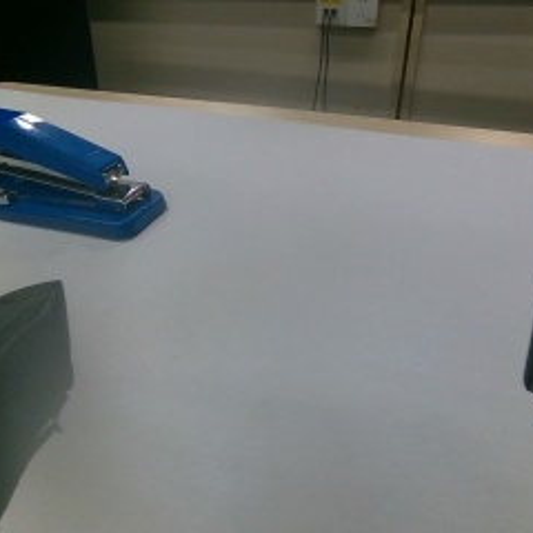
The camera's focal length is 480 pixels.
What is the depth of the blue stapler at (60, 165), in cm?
28.4
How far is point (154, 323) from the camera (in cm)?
21.9
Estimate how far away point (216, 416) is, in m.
0.176
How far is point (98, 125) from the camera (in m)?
0.450
